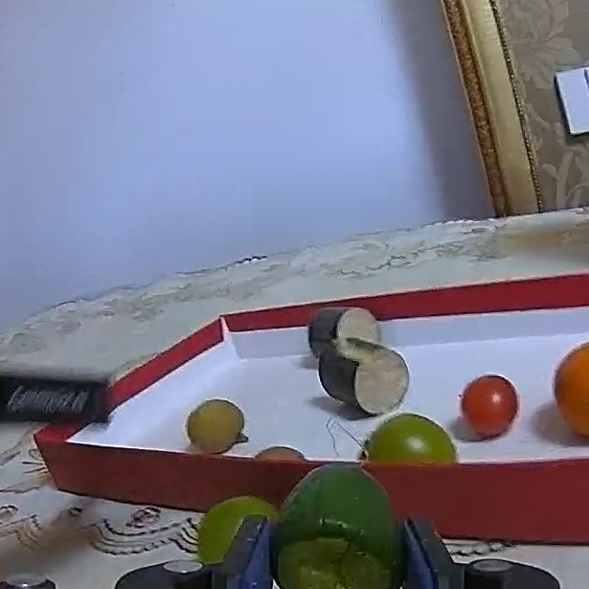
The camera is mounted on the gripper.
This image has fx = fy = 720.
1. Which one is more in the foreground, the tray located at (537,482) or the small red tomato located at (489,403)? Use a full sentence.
Of the tray located at (537,482) and the small red tomato located at (489,403), the shallower in depth is the tray.
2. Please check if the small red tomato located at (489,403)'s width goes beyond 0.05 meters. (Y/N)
N
